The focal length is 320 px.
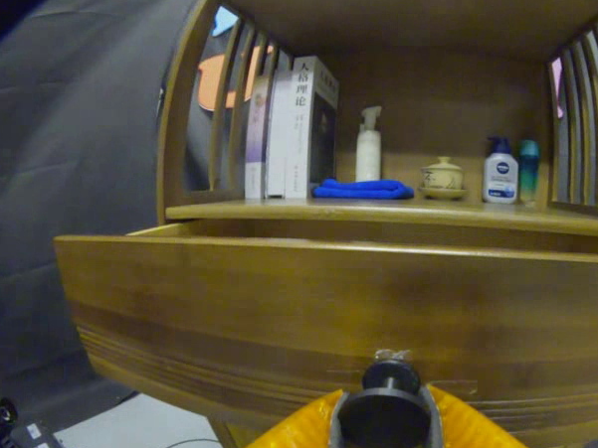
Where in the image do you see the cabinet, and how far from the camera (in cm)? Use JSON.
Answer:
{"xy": [412, 91], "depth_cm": 55.2}

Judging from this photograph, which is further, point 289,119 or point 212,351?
point 289,119

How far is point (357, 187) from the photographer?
0.470 meters

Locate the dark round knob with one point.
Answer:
(384,404)

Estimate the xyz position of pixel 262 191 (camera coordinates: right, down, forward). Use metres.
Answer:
(-0.060, -0.060, 0.505)

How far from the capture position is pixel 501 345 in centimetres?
11.8

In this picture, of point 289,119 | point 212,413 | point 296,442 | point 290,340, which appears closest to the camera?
point 296,442

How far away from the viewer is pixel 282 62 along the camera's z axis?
590 millimetres

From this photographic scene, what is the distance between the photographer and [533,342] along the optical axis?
11.2cm

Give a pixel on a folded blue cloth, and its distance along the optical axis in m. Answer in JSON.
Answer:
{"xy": [362, 190], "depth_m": 0.466}

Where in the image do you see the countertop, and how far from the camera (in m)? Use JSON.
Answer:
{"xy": [422, 213], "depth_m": 0.242}

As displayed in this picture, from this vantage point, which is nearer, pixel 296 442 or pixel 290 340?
pixel 296 442

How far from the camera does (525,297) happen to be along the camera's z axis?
0.371ft

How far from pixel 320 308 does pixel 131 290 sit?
0.423ft

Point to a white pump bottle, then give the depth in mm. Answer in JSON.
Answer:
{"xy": [368, 144], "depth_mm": 550}

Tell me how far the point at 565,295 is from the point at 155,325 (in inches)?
9.05

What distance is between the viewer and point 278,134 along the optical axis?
0.485 m

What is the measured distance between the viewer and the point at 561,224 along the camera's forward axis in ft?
0.652

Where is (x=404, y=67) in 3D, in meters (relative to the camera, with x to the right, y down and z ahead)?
(0.180, -0.373, 0.550)

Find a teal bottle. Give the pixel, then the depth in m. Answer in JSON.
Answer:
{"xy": [528, 166], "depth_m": 0.460}

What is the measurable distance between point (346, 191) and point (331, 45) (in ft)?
1.235

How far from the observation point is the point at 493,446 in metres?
0.063

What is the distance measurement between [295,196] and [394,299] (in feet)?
1.189
